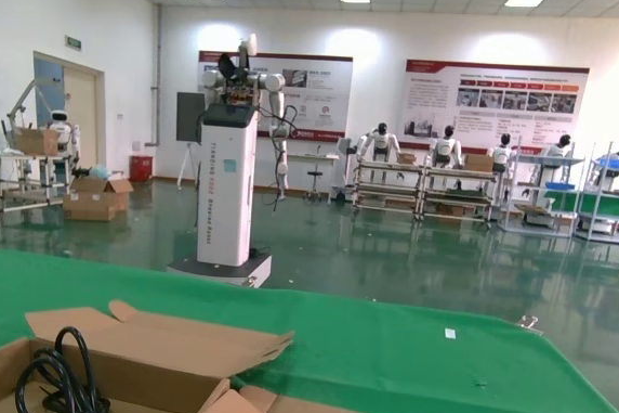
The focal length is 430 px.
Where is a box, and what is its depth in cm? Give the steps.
Position in the image: (33, 141)
Edges: (36, 155), (37, 129)
Apparent size = √((37 − 36)² + (155 − 129)²) = 26 px
Physical size ≈ 28.4 cm
Distance from the camera = focal length × physical size ÷ apparent size = 430 × 28.4 ÷ 26 = 469.7 cm
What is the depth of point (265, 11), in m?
6.42
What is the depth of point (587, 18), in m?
5.64
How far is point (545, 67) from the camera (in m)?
5.83
